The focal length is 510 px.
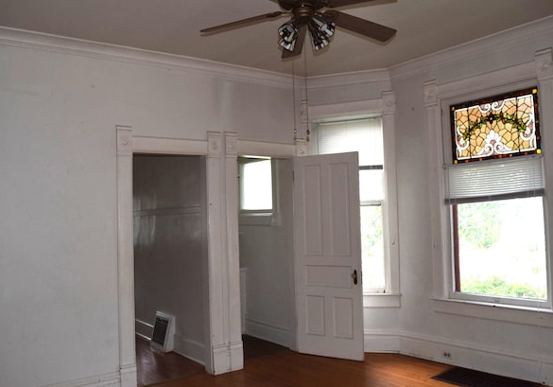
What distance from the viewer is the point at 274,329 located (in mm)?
6253

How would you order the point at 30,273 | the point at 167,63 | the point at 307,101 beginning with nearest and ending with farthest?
the point at 30,273
the point at 167,63
the point at 307,101

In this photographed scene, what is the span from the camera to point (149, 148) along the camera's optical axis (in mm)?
4796

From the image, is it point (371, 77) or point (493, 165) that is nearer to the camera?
point (493, 165)

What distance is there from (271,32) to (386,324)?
3.30m

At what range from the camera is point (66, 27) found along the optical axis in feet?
13.6

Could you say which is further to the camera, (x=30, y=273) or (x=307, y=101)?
(x=307, y=101)

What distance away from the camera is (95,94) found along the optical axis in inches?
179

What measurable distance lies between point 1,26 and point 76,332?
2.55m

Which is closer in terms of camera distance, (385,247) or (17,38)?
(17,38)

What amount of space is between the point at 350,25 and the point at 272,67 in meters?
2.54

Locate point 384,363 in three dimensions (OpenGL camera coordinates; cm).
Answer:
(108, -171, -520)

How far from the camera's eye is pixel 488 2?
4018 mm

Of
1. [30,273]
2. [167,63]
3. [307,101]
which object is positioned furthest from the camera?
[307,101]

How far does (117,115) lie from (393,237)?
10.2ft

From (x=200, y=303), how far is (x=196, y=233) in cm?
74

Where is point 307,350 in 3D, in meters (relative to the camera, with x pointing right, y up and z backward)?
(0.34, -1.71, -5.63)

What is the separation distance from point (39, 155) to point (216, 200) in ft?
5.63

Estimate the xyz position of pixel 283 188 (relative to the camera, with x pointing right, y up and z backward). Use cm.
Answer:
(8, 6, -600)

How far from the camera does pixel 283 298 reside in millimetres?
6131

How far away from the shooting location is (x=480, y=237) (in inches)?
195

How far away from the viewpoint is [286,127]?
19.2 feet

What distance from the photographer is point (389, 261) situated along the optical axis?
563 centimetres
